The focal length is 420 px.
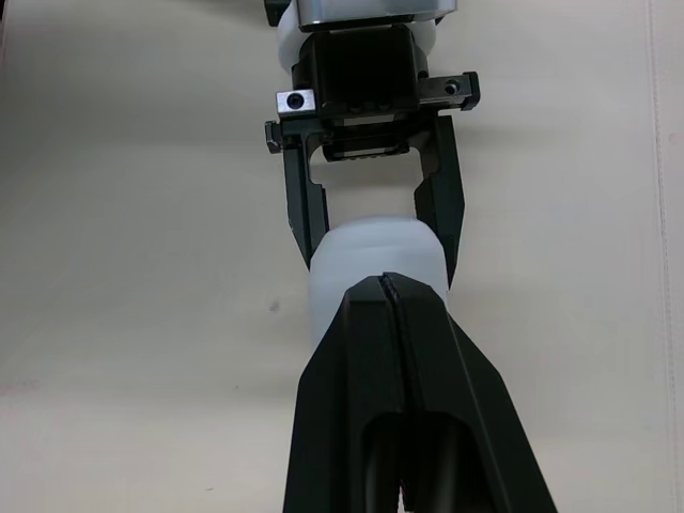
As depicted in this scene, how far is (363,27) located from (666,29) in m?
0.232

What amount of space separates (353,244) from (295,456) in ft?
0.244

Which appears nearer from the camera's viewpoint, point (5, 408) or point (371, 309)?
point (371, 309)

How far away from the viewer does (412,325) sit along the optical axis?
0.221 feet

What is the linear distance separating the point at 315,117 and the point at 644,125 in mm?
209

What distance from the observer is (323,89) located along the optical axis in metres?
0.150

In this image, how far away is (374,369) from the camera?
6.3cm

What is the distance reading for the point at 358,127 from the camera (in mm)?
171

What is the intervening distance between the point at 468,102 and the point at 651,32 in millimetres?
186

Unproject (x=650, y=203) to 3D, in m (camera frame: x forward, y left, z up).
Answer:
(0.236, -0.175, 0.031)

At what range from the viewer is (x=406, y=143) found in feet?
0.610

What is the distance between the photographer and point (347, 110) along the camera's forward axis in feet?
0.498

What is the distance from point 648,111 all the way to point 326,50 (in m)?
0.211

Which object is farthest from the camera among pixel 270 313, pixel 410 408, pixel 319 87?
pixel 270 313

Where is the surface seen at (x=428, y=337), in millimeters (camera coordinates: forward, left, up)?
(66, -13, -13)

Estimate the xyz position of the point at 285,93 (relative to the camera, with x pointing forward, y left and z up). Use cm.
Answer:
(15.5, 2.2, 6.1)

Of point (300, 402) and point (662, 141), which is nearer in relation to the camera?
point (300, 402)

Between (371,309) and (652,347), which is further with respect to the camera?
(652,347)

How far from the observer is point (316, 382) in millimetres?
66

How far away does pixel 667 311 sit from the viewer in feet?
0.744

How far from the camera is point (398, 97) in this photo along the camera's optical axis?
0.497 feet

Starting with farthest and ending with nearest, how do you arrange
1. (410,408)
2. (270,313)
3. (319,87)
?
(270,313)
(319,87)
(410,408)
